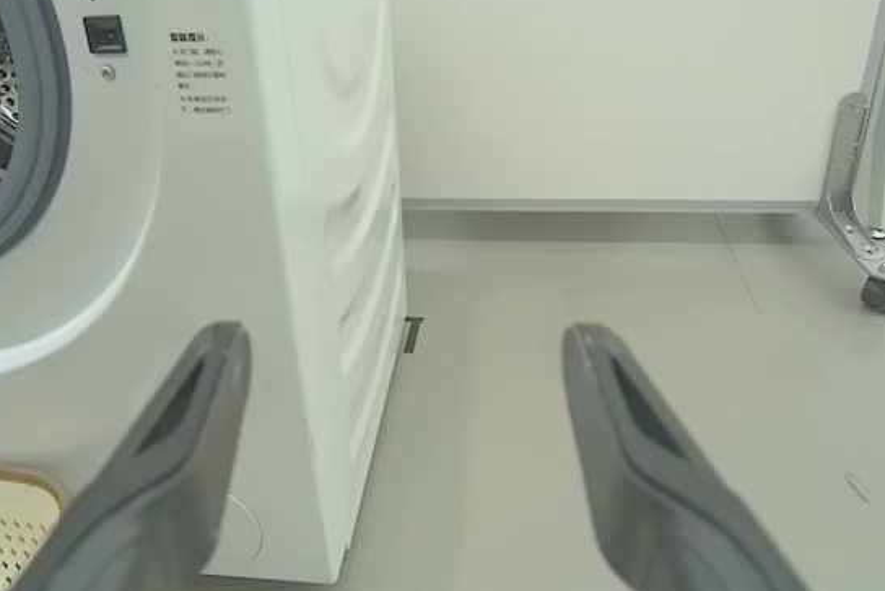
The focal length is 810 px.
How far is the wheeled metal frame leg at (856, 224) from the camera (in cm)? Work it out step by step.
Real size ≈ 23.2 cm
Opposite edges: (835, 127), (876, 311)
Size in pixels = sqrt((876 - 835)^2 + (311 - 127)^2) = 189 px
Depth = focal length * real size / size in pixels = 810 * 23.2 / 189 = 99.4 cm
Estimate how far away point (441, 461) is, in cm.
75.5
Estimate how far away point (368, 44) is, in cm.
66.8
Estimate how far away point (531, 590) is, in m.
0.62
